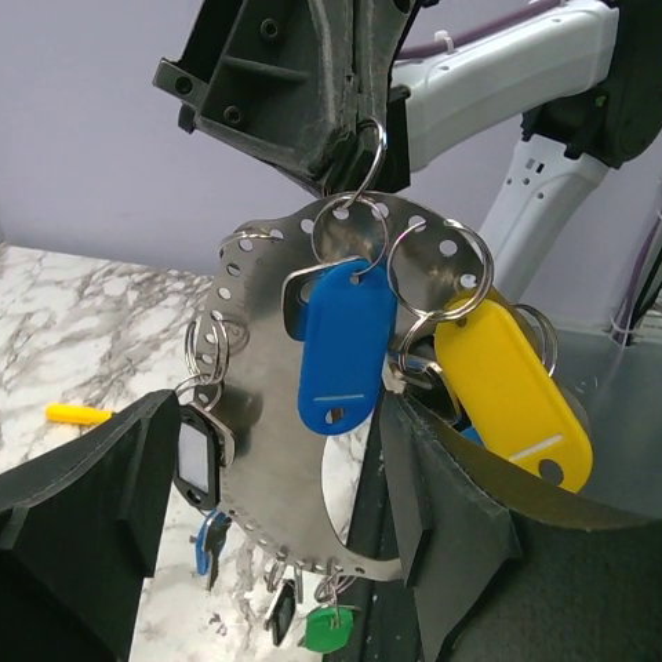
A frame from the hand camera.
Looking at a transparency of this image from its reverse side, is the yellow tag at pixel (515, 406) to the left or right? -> Left.
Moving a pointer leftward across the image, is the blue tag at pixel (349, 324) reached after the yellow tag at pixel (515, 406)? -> Yes.
